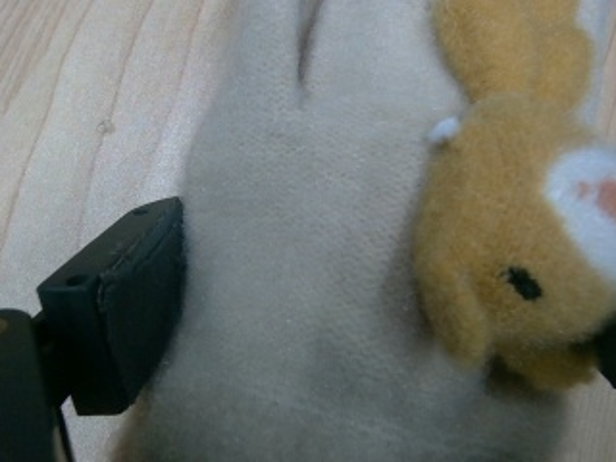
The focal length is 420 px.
[request] which one is more distant the wooden bench at pixel column 41, row 116 or the tan plush animal at pixel column 513, row 268
Use a full sentence.
[reply] In this photo, of the wooden bench at pixel column 41, row 116 and the tan plush animal at pixel column 513, row 268, the more distant one is the wooden bench.
